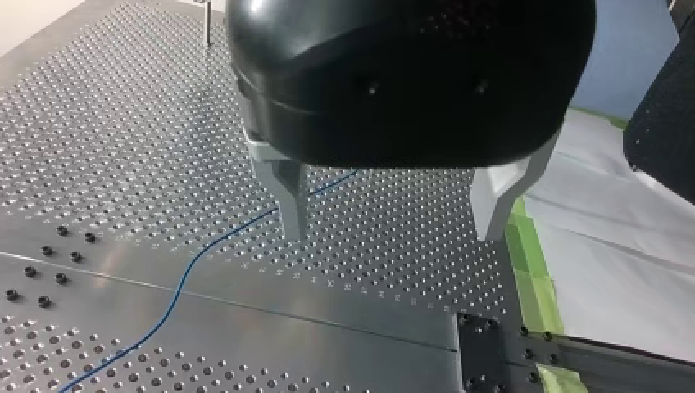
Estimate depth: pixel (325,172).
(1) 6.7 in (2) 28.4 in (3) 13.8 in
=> 2
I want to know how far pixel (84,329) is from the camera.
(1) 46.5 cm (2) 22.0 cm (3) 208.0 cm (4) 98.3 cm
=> 1
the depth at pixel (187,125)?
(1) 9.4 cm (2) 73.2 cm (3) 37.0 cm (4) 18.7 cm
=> 2
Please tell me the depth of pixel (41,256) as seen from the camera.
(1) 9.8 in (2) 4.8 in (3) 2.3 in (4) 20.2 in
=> 4
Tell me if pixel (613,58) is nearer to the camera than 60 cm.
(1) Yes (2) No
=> 2
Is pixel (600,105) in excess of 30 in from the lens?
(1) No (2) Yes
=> 2
